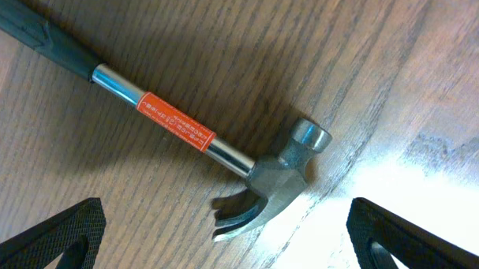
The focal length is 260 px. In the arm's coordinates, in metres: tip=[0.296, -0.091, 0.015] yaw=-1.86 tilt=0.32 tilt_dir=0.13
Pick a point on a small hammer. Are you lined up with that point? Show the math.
Small hammer: at (275, 174)
Spot straight below the gripper: (232, 190)
Gap right in the picture ≈ 0.019 m
Gap up in the picture ≈ 0.014 m
Picture right, in the arm's axes = (cos(yaw), sin(yaw)) = (cos(-1.86), sin(-1.86)) = (-0.285, -0.958)
Picture up, in the arm's axes = (-sin(yaw), cos(yaw)) = (0.958, -0.285)
Move = gap right * picture right + gap up * picture up = 0.019 * (-0.285, -0.958) + 0.014 * (0.958, -0.285) = (0.008, -0.022) m
Goal = tip + move = (0.296, -0.091) + (0.008, -0.022) = (0.304, -0.113) m
Distance to move = sqrt(0.008^2 + (-0.022)^2) = 0.023 m
Lined up (within 0.02 m)? 0.023 >= 0.02, so no
